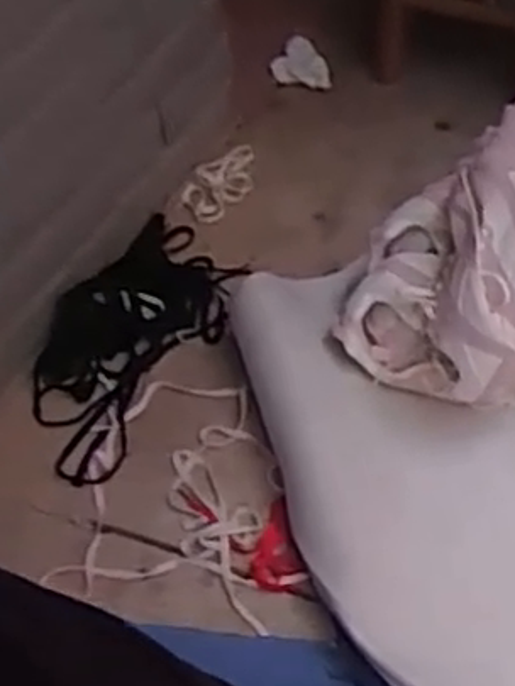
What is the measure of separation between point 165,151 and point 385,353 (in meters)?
0.401

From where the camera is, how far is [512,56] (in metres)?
1.562

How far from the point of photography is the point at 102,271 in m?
1.295

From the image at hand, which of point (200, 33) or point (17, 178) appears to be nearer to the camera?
point (17, 178)

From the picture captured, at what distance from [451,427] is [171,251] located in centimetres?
44.0

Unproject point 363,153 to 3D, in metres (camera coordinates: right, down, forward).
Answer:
(0.151, -0.266, 1.567)

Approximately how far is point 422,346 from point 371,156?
1.489ft

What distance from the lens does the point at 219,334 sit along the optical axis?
1310 millimetres

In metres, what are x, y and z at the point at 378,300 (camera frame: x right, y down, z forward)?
(0.132, -0.046, 1.185)

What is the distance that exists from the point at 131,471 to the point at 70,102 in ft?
1.328

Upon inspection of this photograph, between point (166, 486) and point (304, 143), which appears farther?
point (304, 143)

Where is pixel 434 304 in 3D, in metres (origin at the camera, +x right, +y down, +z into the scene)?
(0.187, -0.041, 1.146)

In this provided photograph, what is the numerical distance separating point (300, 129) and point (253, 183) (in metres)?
0.149

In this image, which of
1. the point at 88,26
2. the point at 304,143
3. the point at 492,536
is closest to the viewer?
the point at 492,536

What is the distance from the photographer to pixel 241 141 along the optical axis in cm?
152.1

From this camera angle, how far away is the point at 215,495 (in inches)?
44.84

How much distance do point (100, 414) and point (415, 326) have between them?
1.177ft

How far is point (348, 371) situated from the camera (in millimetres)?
1220

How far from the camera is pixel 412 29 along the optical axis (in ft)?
5.286

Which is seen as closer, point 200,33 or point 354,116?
point 200,33

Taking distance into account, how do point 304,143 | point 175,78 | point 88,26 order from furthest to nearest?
point 304,143, point 175,78, point 88,26

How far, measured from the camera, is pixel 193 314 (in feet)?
4.371

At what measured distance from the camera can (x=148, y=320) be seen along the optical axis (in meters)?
1.300
